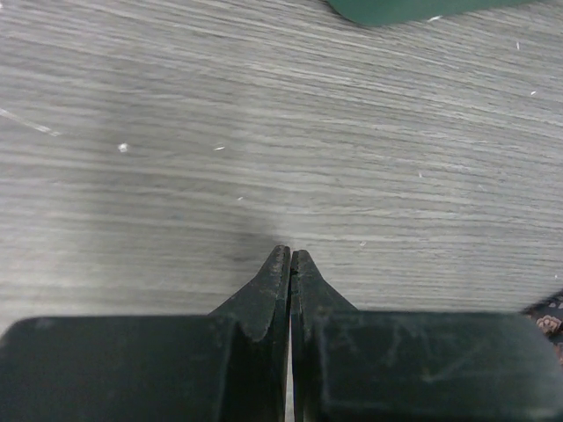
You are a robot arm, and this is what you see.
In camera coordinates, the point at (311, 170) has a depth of 6 inches.
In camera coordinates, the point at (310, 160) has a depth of 6 inches.
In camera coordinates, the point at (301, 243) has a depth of 6 inches.
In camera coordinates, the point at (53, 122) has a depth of 6 inches.
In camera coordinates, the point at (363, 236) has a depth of 7 inches.
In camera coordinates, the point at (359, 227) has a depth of 7 inches.
